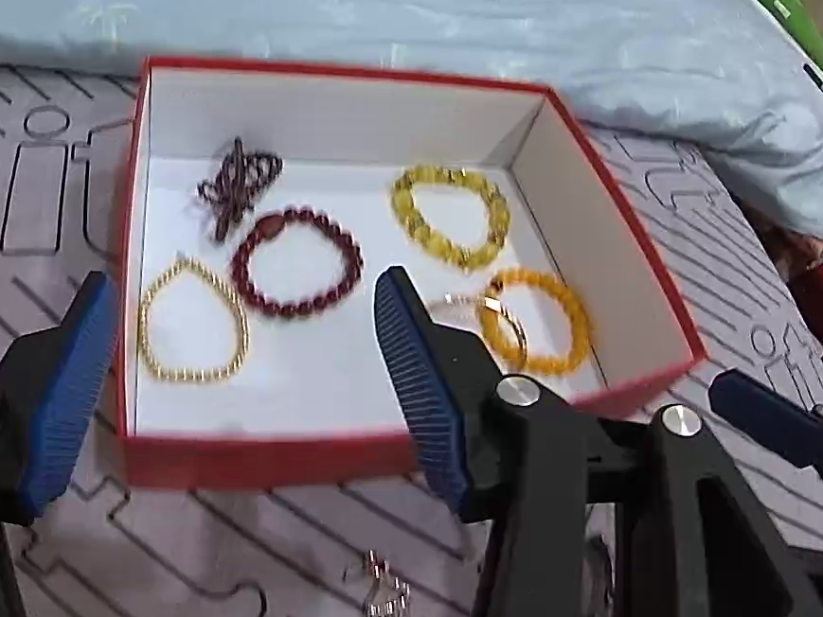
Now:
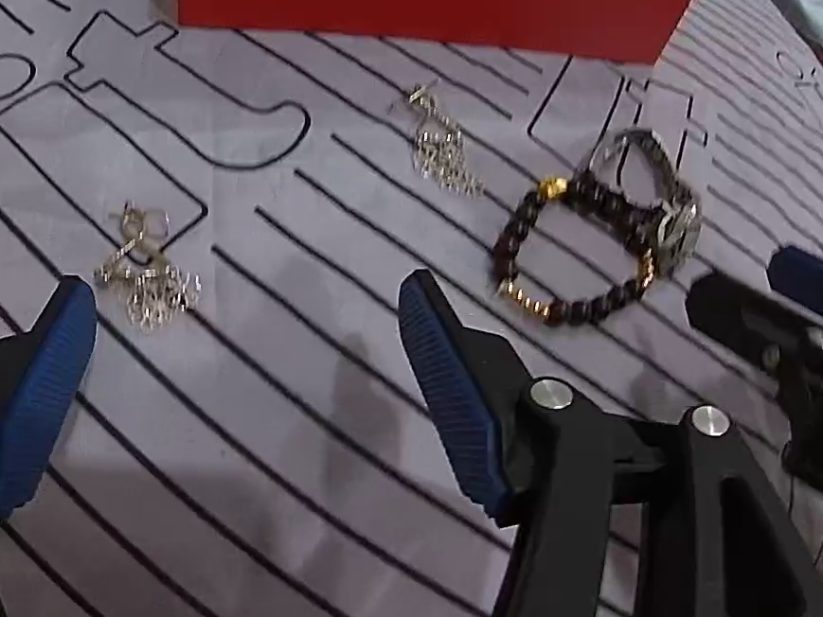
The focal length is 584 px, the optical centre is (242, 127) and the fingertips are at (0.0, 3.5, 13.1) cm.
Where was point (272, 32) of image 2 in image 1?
[227, 492]
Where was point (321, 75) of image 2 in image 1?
[277, 546]
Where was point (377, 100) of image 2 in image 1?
[332, 567]
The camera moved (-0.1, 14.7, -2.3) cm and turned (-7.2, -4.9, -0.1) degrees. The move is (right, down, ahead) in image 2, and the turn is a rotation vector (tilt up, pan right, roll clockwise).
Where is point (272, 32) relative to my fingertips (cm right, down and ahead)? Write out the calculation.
In image 1: (227, 492)
Lens distortion: too large to triangulate
Estimated depth ≈ 22.3 cm
Right of the camera = (x - centre x) × depth / focal length = (272 - 242) × 22.3 / 584 = 1.1 cm
Down from the camera = (y - centre y) × depth / focal length = (32 - 127) × 22.3 / 584 = -3.6 cm
From the fingertips = (right, down, depth) - fingertips = (1.1, -3.6, 22.3) - (0.0, 3.5, 13.1) = (1.1, -7.1, 9.2) cm
If I closed now, would that point be between the fingertips? no
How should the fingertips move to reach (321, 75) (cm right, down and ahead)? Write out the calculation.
In image 1: (277, 546)
Lens distortion: too large to triangulate
Estimated depth ≈ 20.9 cm
Right of the camera = (x - centre x) × depth / focal length = (321 - 242) × 20.9 / 584 = 2.8 cm
Down from the camera = (y - centre y) × depth / focal length = (75 - 127) × 20.9 / 584 = -1.9 cm
From the fingertips = (right, down, depth) - fingertips = (2.8, -1.9, 20.9) - (0.0, 3.5, 13.1) = (2.8, -5.4, 7.8) cm
If I closed now, would that point be between the fingertips? no
